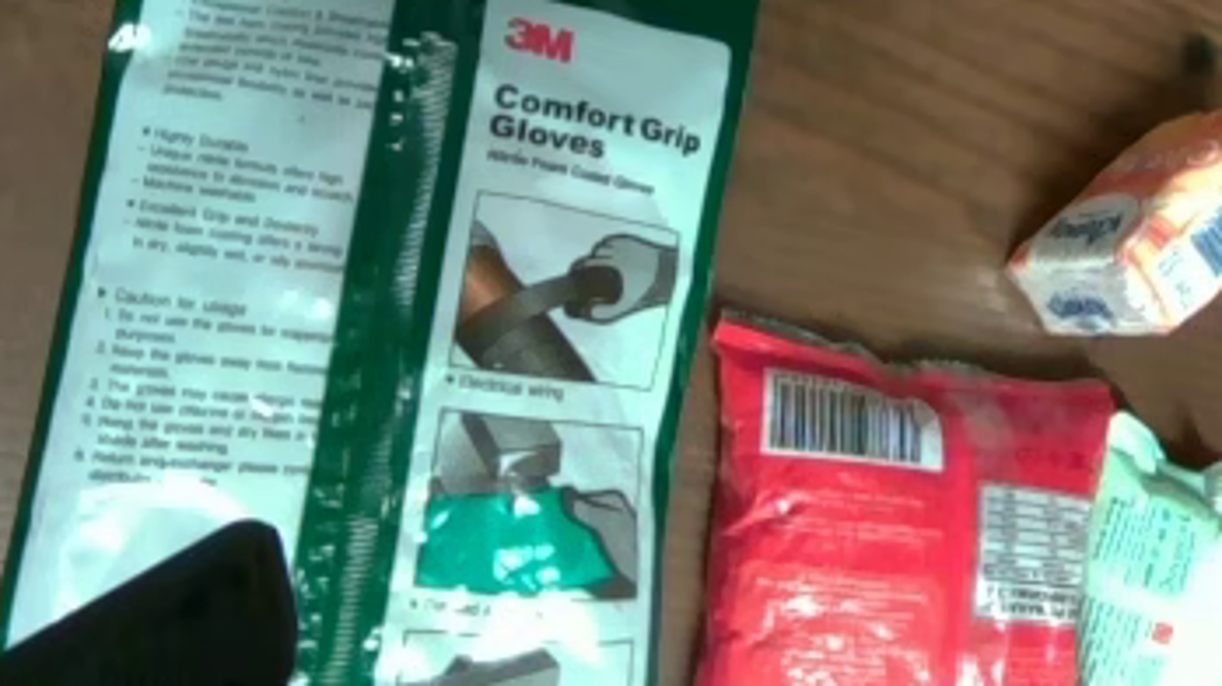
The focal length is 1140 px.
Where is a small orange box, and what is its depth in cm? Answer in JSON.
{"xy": [1192, 201], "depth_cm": 28.0}
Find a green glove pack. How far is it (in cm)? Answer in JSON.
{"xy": [439, 5], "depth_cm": 25.5}
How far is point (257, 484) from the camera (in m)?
0.236
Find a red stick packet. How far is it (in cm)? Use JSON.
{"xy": [898, 558], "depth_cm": 26.3}
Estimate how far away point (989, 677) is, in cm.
26.7
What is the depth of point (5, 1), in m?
0.236
